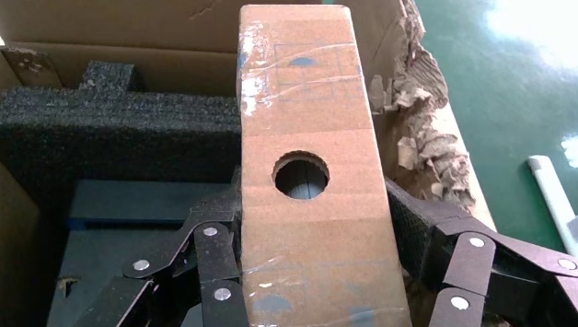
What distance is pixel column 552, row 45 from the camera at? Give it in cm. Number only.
171.0
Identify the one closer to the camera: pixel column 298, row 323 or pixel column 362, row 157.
pixel column 298, row 323
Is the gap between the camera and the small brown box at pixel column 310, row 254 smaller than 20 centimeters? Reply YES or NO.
YES.
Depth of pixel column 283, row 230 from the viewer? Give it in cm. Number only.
12.5
